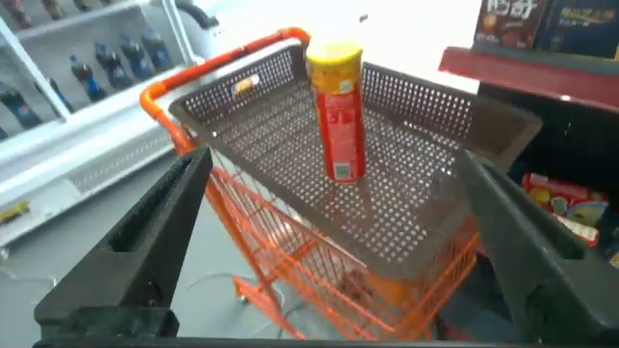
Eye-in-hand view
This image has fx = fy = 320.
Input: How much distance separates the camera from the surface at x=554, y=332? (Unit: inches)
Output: 2.9 in
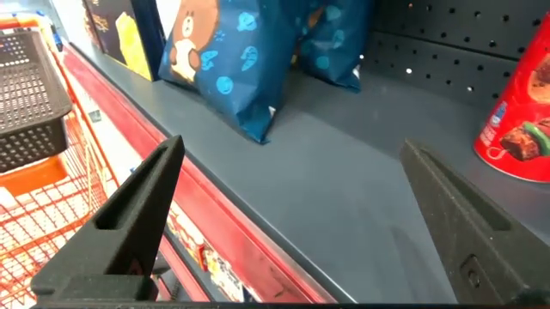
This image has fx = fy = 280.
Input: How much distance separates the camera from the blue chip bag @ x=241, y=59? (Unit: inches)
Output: 10.1 in
